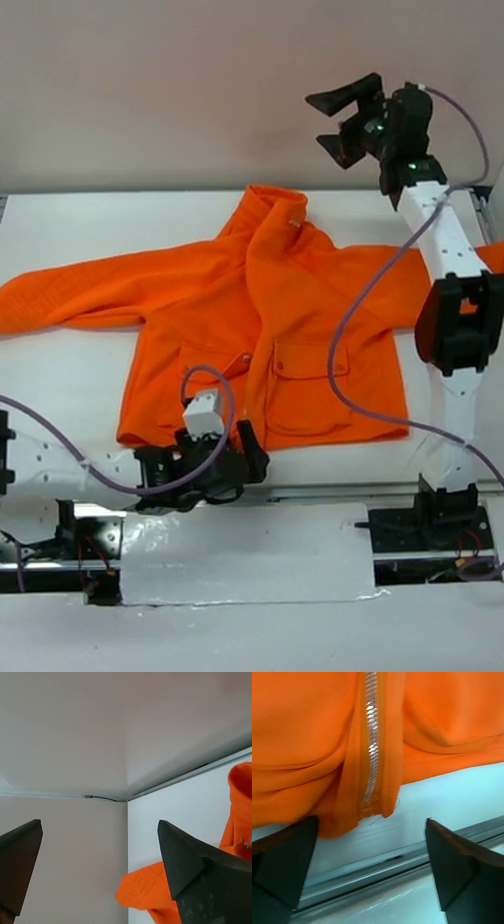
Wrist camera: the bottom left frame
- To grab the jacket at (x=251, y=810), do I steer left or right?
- right
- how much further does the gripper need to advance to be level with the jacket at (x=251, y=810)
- 4.3in
